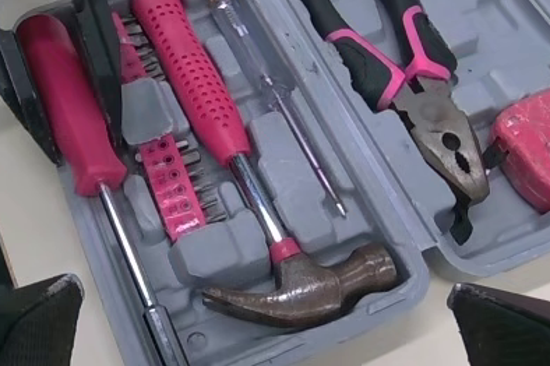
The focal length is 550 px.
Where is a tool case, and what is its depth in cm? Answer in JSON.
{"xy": [524, 27], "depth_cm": 26.4}
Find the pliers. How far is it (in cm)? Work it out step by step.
Location: (415, 90)
Opposite edges: (367, 103), (449, 50)
Span in pixels = √((449 − 367)² + (103 − 50)²) = 98 px
Real span ≈ 4.7 cm
Depth = focal length × real span / span in pixels = 550 × 4.7 / 98 = 26.4 cm
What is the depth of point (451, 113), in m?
0.24
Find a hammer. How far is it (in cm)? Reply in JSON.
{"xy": [313, 295], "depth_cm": 20.9}
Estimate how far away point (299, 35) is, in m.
0.25
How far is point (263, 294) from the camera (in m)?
0.21
